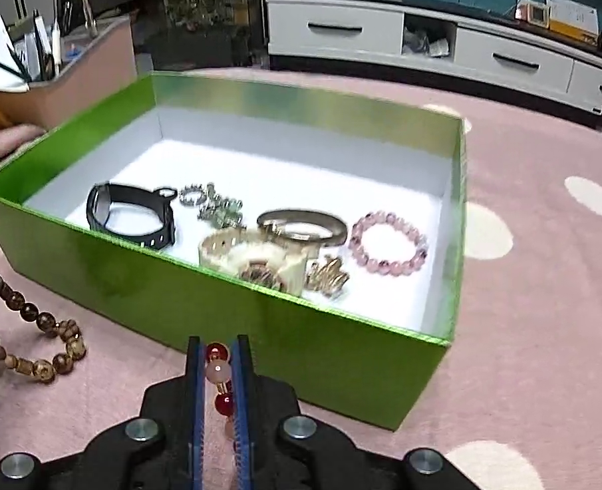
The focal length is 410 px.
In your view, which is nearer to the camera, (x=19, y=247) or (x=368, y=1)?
(x=19, y=247)

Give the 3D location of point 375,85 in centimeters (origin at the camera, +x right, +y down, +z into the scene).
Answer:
(10.6, -20.9, 51.3)

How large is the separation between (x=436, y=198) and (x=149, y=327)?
23.7 centimetres

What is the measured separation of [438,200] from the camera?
1.044 ft

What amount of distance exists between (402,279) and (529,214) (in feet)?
0.515

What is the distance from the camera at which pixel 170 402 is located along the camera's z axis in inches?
3.22

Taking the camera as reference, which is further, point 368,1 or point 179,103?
point 368,1

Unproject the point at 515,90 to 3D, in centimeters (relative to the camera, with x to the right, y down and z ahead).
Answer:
(103.7, -69.7, 163.8)

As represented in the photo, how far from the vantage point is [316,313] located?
0.473 feet

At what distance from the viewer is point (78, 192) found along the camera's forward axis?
0.290m

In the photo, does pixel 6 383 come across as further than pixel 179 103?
No

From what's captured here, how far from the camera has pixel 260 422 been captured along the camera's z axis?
77 millimetres

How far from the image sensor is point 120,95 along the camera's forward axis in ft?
1.010

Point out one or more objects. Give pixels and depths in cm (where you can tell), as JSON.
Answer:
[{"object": "pink bead bracelet", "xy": [390, 241]}, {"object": "black watch", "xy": [130, 214], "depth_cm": 29.0}, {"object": "metal bangle", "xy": [303, 225]}]

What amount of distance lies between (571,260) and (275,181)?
25.3cm

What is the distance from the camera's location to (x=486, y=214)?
31.3 cm

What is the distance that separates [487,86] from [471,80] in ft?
0.283

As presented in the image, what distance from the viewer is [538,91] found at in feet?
5.193
